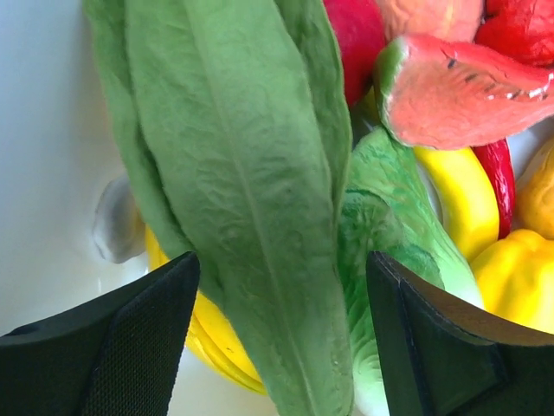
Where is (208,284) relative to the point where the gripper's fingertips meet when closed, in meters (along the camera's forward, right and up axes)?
(0.000, -0.029, -0.010)

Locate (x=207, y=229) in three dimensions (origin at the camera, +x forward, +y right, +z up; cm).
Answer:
(14.2, -2.6, -0.8)

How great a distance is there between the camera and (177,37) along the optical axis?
0.127 meters

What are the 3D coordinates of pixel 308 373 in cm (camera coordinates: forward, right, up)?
(15.1, 1.3, -6.8)

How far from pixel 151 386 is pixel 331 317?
0.074 m

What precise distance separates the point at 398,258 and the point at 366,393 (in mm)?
79

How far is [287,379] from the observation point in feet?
0.501

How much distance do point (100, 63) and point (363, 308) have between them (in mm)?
142

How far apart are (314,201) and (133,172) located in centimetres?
6.9

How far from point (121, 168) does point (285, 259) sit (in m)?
0.103

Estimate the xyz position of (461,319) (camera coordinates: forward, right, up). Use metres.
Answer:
(0.077, 0.040, -0.024)

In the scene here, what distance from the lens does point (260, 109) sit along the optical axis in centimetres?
13.1

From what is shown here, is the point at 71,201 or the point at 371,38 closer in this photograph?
the point at 71,201

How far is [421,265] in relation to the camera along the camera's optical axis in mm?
151

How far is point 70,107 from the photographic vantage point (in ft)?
0.469

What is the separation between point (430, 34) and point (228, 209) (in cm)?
14.2

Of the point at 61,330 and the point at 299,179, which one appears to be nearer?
the point at 61,330

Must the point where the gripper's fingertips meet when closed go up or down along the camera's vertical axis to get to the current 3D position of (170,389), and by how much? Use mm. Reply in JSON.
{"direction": "down", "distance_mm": 35}

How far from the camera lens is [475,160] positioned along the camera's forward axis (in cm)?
23.2

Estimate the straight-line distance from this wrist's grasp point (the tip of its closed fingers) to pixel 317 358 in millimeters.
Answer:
43

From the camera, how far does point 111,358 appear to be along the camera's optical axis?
0.263ft

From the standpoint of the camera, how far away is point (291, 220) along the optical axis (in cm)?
13.9

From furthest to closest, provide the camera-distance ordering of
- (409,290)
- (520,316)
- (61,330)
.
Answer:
(520,316) > (409,290) > (61,330)

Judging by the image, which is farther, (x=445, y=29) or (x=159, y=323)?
(x=445, y=29)

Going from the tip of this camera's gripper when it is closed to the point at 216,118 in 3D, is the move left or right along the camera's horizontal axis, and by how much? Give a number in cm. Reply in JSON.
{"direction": "left", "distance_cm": 2.3}

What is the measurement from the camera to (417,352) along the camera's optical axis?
0.085 metres

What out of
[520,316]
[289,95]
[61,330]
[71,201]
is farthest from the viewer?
[520,316]
